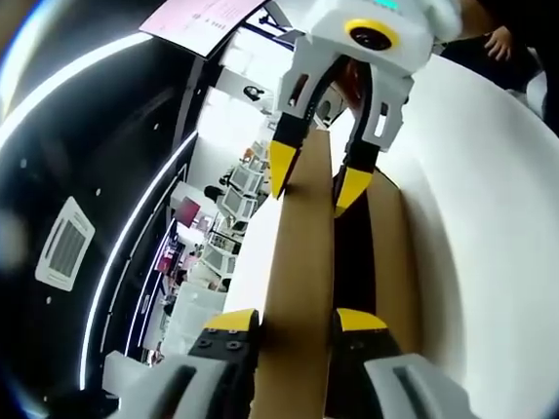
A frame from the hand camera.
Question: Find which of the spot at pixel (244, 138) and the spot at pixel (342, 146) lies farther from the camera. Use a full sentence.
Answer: Comparing how far the spot at pixel (244, 138) and the spot at pixel (342, 146) are from the camera, the farther is the spot at pixel (244, 138).

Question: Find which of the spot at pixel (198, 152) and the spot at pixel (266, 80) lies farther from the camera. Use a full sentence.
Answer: Comparing how far the spot at pixel (198, 152) and the spot at pixel (266, 80) are from the camera, the farther is the spot at pixel (198, 152).

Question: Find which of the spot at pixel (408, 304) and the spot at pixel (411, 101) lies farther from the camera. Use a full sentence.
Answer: Comparing how far the spot at pixel (408, 304) and the spot at pixel (411, 101) are from the camera, the farther is the spot at pixel (411, 101).

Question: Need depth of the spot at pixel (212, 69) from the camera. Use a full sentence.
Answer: From where the picture was taken, the spot at pixel (212, 69) is about 3.7 m away.

